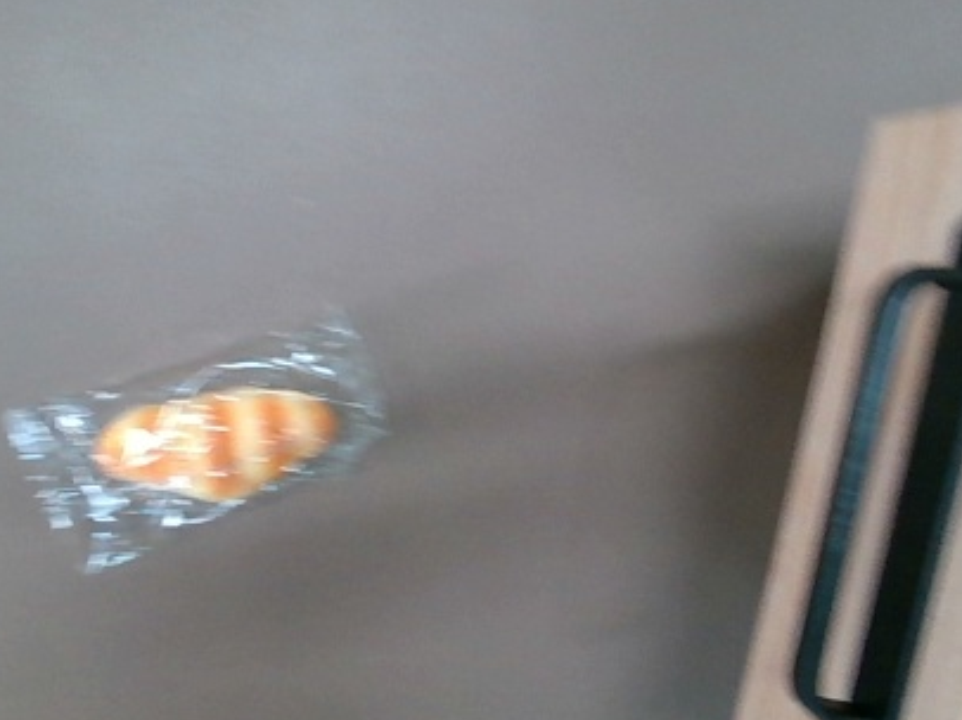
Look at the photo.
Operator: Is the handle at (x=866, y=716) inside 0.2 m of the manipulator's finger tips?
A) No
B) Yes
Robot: A
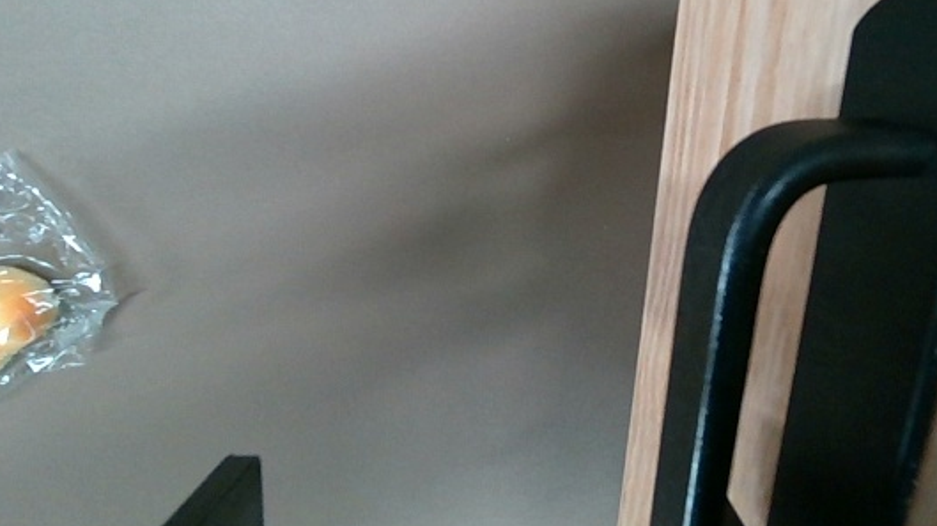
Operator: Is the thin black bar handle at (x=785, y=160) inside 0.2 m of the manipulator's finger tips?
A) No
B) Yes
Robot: B
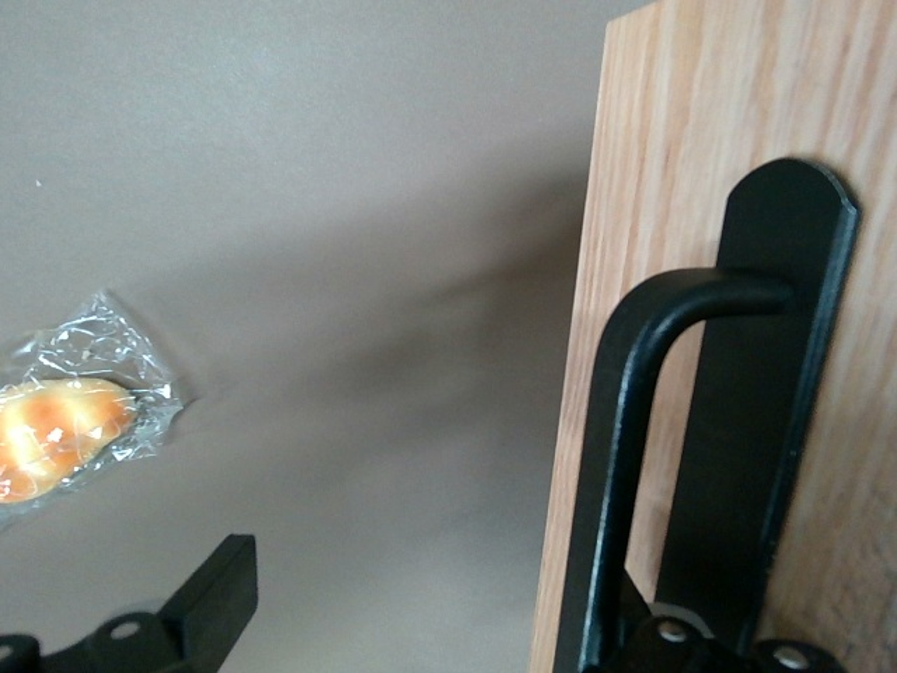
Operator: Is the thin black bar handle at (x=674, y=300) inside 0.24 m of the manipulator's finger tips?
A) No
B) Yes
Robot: B
